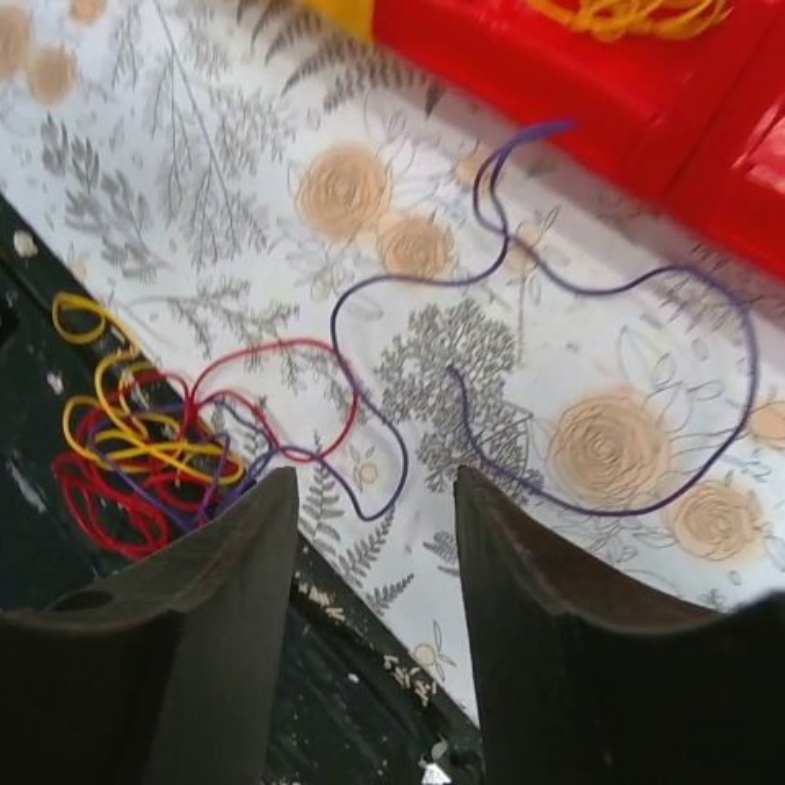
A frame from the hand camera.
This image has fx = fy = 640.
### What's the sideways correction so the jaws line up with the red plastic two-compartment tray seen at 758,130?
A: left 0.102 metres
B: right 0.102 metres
B

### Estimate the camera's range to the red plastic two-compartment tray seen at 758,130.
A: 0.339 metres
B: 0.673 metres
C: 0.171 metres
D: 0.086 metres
C

